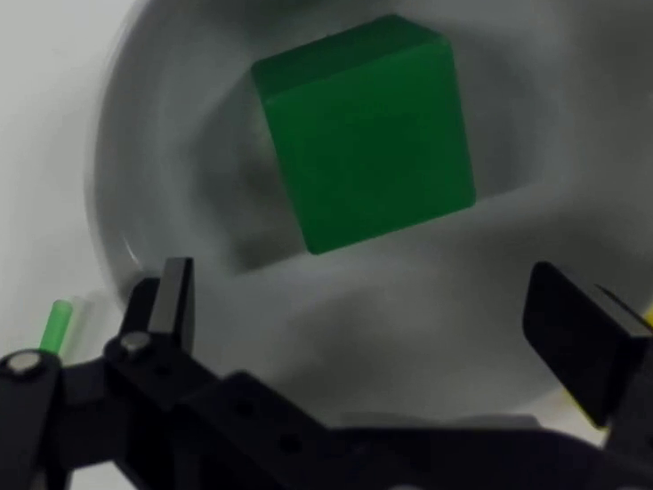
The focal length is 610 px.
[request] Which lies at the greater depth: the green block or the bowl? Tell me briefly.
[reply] Looks like the bowl.
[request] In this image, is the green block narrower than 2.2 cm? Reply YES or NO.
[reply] NO
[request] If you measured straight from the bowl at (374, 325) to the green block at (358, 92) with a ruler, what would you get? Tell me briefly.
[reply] About 9.6 cm, straight-line.
